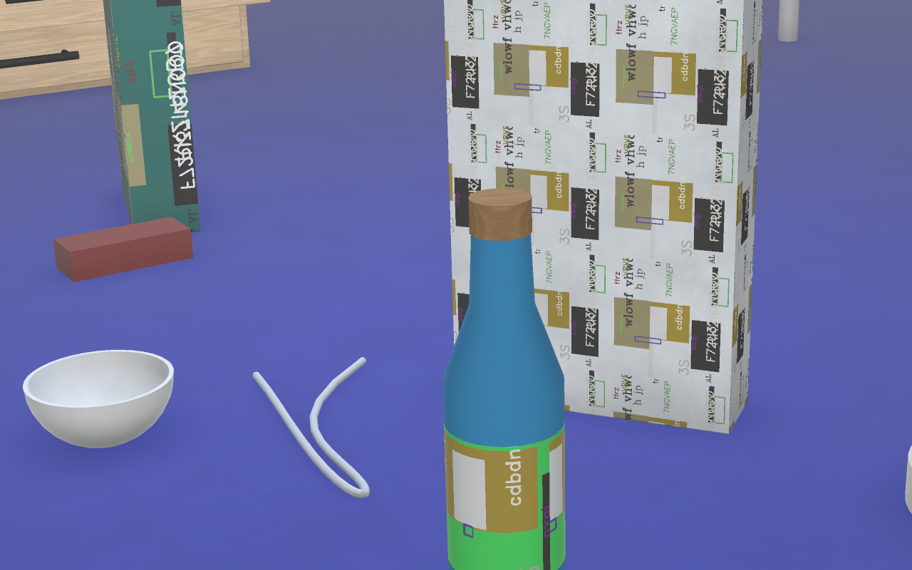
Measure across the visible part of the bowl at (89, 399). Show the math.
Physical span ~ 9.1 cm
Opposite edges: (26, 399), (169, 399)
Span in pixels = 169 - 26 = 143 px
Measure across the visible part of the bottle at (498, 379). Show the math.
Physical span ~ 5.9 cm
Opposite edges: (442, 380), (563, 378)
Span in pixels = sqrt((563 - 442)**2 + (380 - 378)**2) = 121 px
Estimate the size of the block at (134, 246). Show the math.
Physical span ~ 11.9 cm
Opposite edges: (56, 262), (191, 236)
Span in pixels = sqrt((191 - 56)**2 + (262 - 236)**2) = 137 px
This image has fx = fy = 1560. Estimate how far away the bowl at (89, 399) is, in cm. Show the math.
Depth = focal length * physical span / span in pixels = 1560 * 9.1 / 143 = 99.3 cm
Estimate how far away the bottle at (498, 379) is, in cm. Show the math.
Depth = focal length * physical span / span in pixels = 1560 * 5.9 / 121 = 76.1 cm
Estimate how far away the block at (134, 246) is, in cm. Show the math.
Depth = focal length * physical span / span in pixels = 1560 * 11.9 / 137 = 135.5 cm
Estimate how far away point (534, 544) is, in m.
0.770
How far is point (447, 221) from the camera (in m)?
1.488
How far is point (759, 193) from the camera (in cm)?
154.8
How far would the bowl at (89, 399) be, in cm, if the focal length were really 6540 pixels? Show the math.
Depth = focal length * physical span / span in pixels = 6540 * 9.1 / 143 = 416.2 cm
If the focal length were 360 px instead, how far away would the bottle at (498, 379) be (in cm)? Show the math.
Depth = focal length * physical span / span in pixels = 360 * 5.9 / 121 = 17.6 cm
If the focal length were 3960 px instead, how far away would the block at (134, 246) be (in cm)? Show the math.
Depth = focal length * physical span / span in pixels = 3960 * 11.9 / 137 = 344.0 cm
